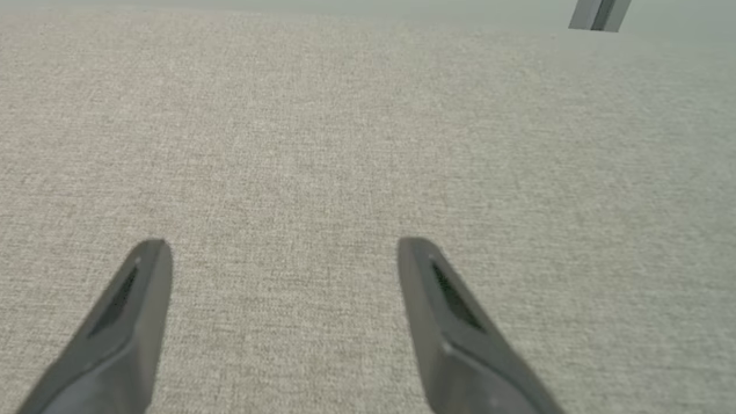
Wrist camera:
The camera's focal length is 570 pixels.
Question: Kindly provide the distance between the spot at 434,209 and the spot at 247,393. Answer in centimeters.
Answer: 10.4 centimeters

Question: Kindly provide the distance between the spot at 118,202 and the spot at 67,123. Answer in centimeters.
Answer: 6.9 centimeters

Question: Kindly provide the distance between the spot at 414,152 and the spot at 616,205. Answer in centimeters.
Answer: 8.4 centimeters

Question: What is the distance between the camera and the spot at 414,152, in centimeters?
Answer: 25.5 centimeters

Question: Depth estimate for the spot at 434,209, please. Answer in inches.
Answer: 8.9 inches

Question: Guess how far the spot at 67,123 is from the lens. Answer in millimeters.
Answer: 250 millimeters

